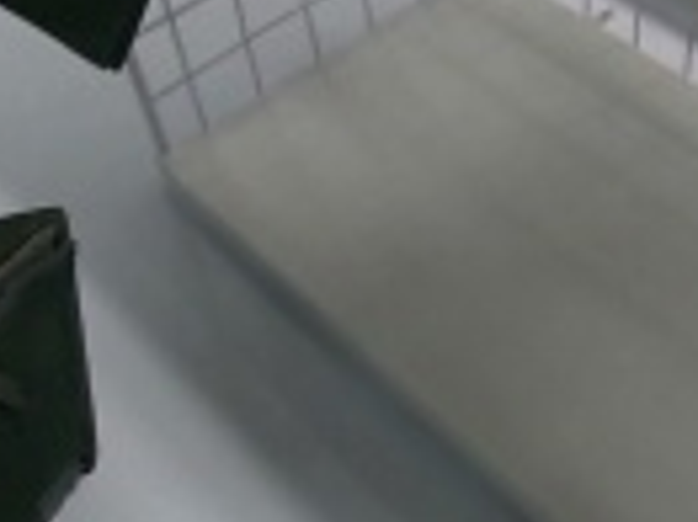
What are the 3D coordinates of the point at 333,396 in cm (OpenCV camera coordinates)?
(-0.3, 4.0, 35.1)

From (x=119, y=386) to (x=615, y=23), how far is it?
0.711 ft

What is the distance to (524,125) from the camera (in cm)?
38.8

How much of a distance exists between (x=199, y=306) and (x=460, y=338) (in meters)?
0.09

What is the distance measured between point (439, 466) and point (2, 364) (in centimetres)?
26.4

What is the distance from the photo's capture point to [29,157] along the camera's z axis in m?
0.43

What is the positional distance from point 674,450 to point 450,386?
0.07m

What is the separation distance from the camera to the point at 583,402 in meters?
0.32

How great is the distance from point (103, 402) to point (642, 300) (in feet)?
0.53

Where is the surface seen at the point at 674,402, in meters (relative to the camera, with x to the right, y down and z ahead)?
(0.090, 0.039, 0.311)

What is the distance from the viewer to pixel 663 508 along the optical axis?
0.29 meters

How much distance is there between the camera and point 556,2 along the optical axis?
42.7 cm

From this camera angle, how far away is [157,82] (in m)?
0.45

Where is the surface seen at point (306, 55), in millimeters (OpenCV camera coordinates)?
(-14, -77, 438)

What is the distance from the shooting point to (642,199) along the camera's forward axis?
14.13 inches

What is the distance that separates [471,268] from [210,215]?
0.09m

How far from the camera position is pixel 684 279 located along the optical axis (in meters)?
0.34

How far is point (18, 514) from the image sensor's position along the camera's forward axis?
7.9 centimetres

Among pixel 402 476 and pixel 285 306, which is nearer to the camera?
pixel 402 476
